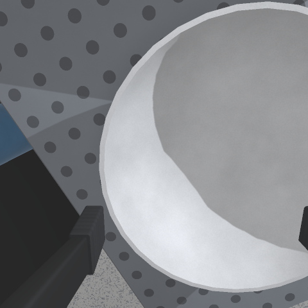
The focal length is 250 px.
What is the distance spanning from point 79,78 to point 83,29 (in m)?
0.034

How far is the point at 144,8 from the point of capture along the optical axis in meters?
0.170

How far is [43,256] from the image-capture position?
48.5 centimetres

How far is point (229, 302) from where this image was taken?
236mm

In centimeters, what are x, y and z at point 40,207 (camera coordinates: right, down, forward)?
(-25.1, 11.8, 54.7)

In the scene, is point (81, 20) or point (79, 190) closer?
point (81, 20)

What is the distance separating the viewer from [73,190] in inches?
8.11

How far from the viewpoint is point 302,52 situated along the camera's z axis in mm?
150

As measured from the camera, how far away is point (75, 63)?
18.0cm

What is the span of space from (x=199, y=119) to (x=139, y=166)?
0.058 metres

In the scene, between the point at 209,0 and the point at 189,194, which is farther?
the point at 189,194

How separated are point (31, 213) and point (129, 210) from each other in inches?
16.68

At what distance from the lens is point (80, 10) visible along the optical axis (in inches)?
6.71

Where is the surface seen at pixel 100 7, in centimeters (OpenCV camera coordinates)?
(-3.7, -10.1, 17.0)

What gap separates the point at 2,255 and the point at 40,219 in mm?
126

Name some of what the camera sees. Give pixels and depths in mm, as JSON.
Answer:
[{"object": "bowl", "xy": [236, 145], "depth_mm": 191}]

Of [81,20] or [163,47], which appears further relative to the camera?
[81,20]

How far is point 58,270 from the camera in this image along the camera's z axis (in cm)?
7.3
